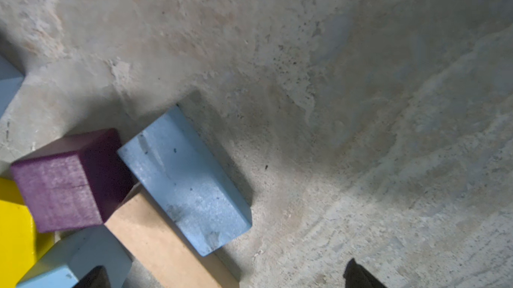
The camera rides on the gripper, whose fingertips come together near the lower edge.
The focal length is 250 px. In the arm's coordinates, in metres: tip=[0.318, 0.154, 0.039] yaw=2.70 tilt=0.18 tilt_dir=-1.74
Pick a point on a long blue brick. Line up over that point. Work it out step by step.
Long blue brick: pixel (184, 182)
Where the gripper would land: (225, 241)
Error right in the picture ~ -0.017 m
Error up in the picture ~ 0.027 m
Picture right, in the arm's axes = (cos(yaw), sin(yaw)) = (cos(2.70), sin(2.70)) = (-0.904, 0.427)
Picture up, in the arm's axes = (-sin(yaw), cos(yaw)) = (-0.427, -0.904)
Move = error right * picture right + error up * picture up = -0.017 * (-0.904, 0.427) + 0.027 * (-0.427, -0.904) = (0.004, -0.032) m
Target = tip + move = (0.318, 0.154) + (0.004, -0.032) = (0.322, 0.122) m
Distance to move = sqrt(0.004**2 + (-0.032)**2) = 0.032 m
Already lined up (within 0.02 m)? 0.032 >= 0.02, so no
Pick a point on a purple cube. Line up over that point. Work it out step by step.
Purple cube: pixel (74, 182)
Where the gripper would land: (225, 241)
Error right in the picture ~ -0.056 m
Error up in the picture ~ 0.033 m
Picture right, in the arm's axes = (cos(yaw), sin(yaw)) = (cos(2.70), sin(2.70)) = (-0.904, 0.427)
Picture up, in the arm's axes = (-sin(yaw), cos(yaw)) = (-0.427, -0.904)
Move = error right * picture right + error up * picture up = -0.056 * (-0.904, 0.427) + 0.033 * (-0.427, -0.904) = (0.037, -0.054) m
Target = tip + move = (0.318, 0.154) + (0.037, -0.054) = (0.355, 0.100) m
Distance to move = sqrt(0.037**2 + (-0.054)**2) = 0.065 m
Already lined up (within 0.02 m)? 0.065 >= 0.02, so no
